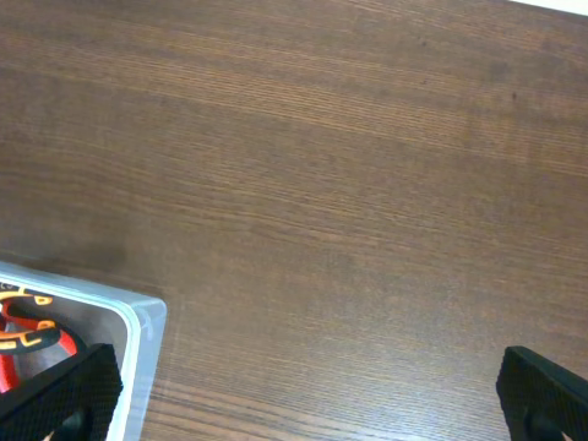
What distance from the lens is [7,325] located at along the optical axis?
1.044 ft

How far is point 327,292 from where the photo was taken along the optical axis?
339 mm

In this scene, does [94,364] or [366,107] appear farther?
[366,107]

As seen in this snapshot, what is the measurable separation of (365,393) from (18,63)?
416mm

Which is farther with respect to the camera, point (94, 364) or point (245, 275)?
point (245, 275)

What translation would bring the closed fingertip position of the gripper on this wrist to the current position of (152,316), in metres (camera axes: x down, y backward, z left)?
(0.040, -0.215, 0.111)

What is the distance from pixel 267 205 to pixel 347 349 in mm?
140

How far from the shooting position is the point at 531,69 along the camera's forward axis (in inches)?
13.86

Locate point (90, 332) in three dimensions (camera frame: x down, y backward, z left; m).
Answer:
(0.094, -0.337, 0.171)

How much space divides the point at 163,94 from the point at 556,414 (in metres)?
0.35

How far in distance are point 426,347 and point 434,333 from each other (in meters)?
0.01

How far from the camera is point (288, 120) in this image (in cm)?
34.9

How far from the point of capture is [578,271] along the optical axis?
13.39 inches

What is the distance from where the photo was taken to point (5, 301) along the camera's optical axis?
316mm

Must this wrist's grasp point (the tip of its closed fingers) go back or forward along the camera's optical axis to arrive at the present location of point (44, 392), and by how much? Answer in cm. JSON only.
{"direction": "back", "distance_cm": 2.4}

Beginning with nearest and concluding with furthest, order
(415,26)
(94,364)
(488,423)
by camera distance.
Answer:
1. (94,364)
2. (488,423)
3. (415,26)

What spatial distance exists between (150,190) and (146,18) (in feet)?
0.51

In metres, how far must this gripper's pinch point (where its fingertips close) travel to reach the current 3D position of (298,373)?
0.26

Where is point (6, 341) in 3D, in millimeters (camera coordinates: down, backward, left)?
(91, -302, 216)

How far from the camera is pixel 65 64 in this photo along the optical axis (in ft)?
1.16

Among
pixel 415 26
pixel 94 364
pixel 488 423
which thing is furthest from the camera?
pixel 415 26

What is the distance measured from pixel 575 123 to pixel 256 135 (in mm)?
286

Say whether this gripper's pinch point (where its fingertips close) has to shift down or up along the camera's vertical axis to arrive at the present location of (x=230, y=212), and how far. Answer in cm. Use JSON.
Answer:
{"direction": "up", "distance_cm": 4.1}

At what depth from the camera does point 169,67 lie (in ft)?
1.15

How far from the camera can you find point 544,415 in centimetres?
7.7

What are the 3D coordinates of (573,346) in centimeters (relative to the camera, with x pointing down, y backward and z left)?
(10.9, -33.6, -24.3)

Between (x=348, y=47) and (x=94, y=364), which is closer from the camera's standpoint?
(x=94, y=364)
